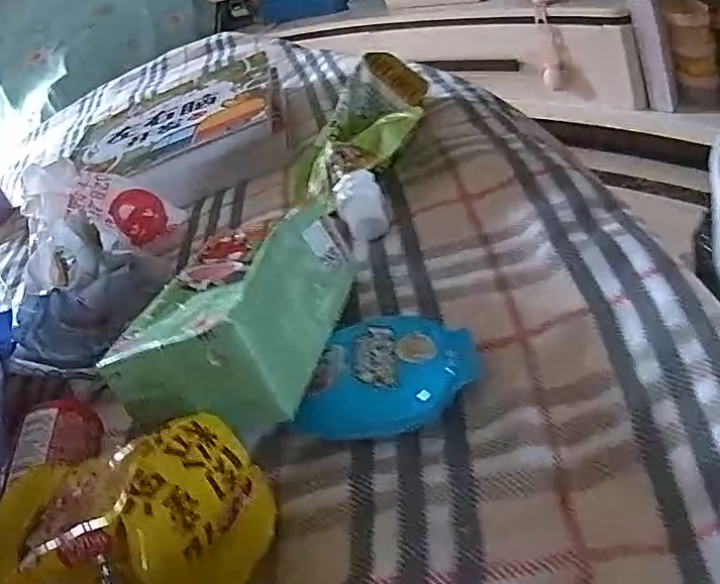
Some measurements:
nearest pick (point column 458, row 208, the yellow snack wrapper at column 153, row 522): The yellow snack wrapper at column 153, row 522
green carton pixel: column 235, row 342
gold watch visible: NO
